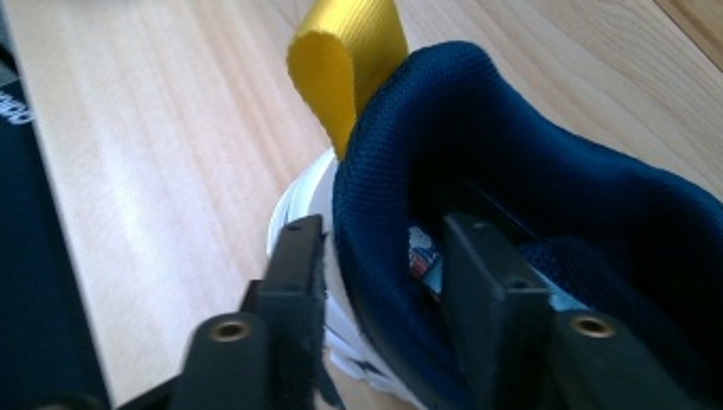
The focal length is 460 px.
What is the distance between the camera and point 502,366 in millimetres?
73

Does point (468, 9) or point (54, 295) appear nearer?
point (54, 295)

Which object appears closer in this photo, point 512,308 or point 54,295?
point 512,308

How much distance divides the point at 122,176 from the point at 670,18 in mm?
277

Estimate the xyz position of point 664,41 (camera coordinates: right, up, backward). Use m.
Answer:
(0.151, 0.081, -0.238)

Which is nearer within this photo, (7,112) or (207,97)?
(207,97)

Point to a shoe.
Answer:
[555,229]

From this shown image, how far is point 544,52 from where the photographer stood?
231 millimetres

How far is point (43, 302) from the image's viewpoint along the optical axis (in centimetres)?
20.7

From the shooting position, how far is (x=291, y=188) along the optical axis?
0.621ft

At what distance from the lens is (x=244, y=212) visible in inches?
7.46

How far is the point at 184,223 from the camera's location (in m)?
0.19

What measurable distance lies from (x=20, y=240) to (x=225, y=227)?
0.12 m

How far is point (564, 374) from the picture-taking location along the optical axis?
0.217 ft

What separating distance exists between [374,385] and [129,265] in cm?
10.5

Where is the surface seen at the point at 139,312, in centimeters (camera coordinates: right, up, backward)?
(-8.4, -4.1, -17.1)

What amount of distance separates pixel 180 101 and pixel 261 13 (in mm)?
62

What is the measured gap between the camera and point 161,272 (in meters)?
0.18
